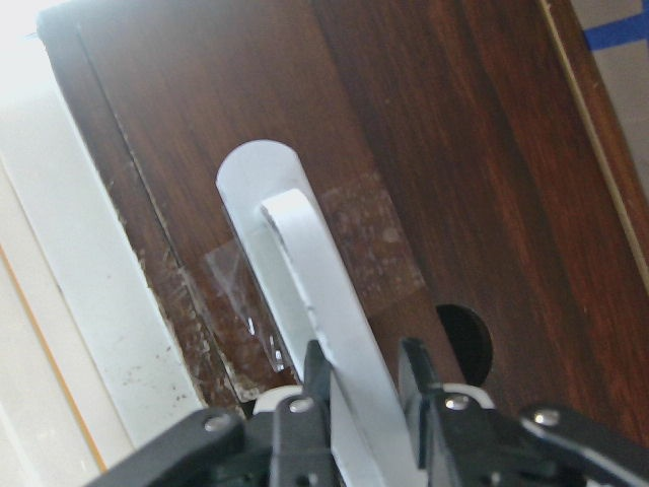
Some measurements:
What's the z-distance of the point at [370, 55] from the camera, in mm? 186 mm or so.
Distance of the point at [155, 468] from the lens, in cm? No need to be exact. About 9 cm from the camera.
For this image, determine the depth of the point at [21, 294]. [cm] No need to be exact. Estimated at 16 cm.
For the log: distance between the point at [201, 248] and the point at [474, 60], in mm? Around 133 mm.
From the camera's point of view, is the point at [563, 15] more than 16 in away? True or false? False
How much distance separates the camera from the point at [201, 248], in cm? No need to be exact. The point at [201, 248] sits about 17 cm away.
